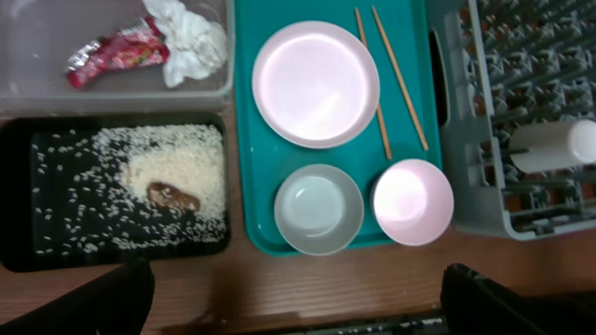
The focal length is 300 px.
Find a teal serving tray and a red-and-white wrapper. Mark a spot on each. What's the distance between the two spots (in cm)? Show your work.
Teal serving tray: pixel (272, 157), depth ≈ 44.1 cm
Red-and-white wrapper: pixel (133, 49), depth ≈ 39.7 cm
Gap in the image plane ≈ 22.9 cm
Depth gap = 44.1 - 39.7 = 4.4 cm
Distance = √(gap in the image plane² + depth gap²) = √(22.9² + 4.4²) = 23.3 cm
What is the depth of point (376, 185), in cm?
41.4
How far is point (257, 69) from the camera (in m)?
0.424
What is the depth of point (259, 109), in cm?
42.0
